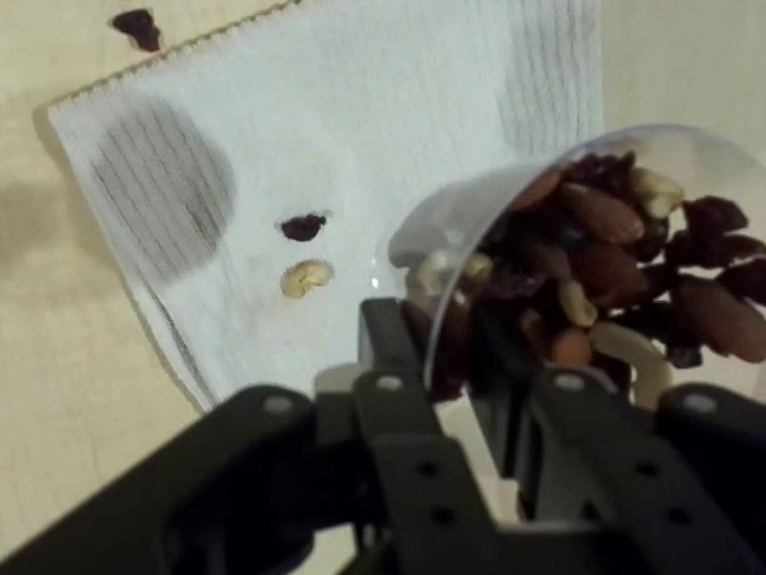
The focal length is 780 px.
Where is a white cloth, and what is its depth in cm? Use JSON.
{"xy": [414, 80], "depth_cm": 32.8}
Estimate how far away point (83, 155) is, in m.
0.309
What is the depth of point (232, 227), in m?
0.342
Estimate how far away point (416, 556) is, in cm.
8.2
